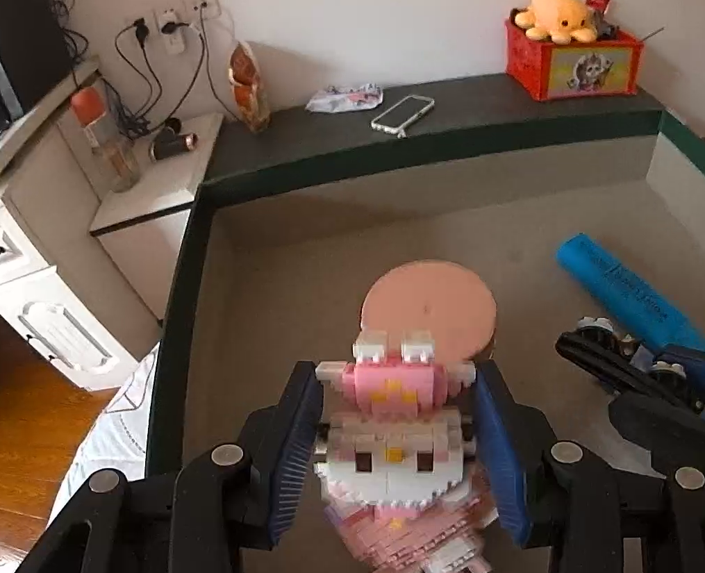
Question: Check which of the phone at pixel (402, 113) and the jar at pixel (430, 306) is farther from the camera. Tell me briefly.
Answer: Farther: the phone

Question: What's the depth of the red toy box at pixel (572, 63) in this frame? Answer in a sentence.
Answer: That's 818 mm.

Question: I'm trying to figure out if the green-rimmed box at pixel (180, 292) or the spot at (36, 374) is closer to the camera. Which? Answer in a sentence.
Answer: The green-rimmed box at pixel (180, 292) is closer.

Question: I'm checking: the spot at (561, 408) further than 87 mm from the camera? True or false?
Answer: true

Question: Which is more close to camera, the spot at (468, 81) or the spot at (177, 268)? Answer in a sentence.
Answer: That would be the spot at (177, 268).

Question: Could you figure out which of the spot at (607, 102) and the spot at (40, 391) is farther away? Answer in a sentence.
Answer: The farther one is the spot at (40, 391).

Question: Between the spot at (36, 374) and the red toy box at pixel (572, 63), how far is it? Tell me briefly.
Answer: 1849 mm or so.

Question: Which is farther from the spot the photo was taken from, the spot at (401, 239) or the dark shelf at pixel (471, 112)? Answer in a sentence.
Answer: The dark shelf at pixel (471, 112) is deeper.

